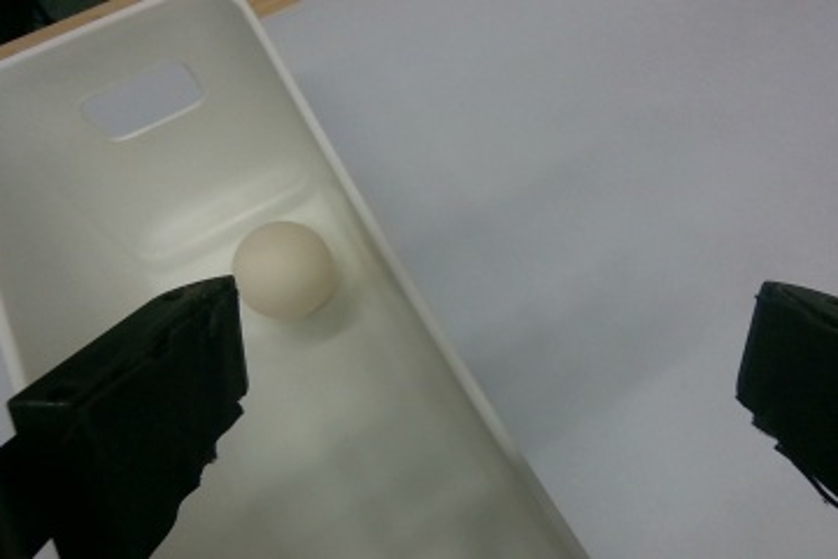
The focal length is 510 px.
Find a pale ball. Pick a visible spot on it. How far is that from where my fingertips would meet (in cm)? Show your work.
Where the fingertips would meet: pixel (487, 313), depth ≈ 11.4 cm
Pale ball: pixel (287, 271), depth ≈ 17.6 cm
Ahead = object depth - fingertip depth = 17.6 - 11.4 = 6.2 cm
Right of the fingertips ≈ -6.4 cm
Down from the fingertips ≈ -1.0 cm
Total distance = √(ahead² + right² + down²) = √(6.2² + (-6.4)² + (-1.0)²) = 9.0 cm
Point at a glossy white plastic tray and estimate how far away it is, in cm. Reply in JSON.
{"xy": [91, 234], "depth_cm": 20.1}
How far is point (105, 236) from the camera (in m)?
0.21
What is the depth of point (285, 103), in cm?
20.6
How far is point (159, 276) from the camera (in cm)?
22.9
